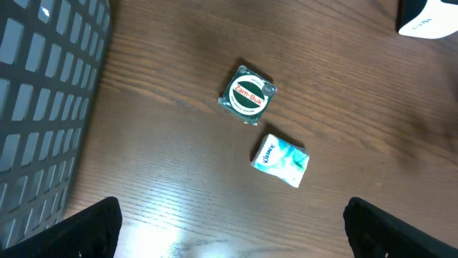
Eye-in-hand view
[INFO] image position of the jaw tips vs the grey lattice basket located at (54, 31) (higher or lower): lower
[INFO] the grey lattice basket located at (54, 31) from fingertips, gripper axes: 13 centimeters left, 6 centimeters up, 12 centimeters forward
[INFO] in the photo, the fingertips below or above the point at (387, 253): above
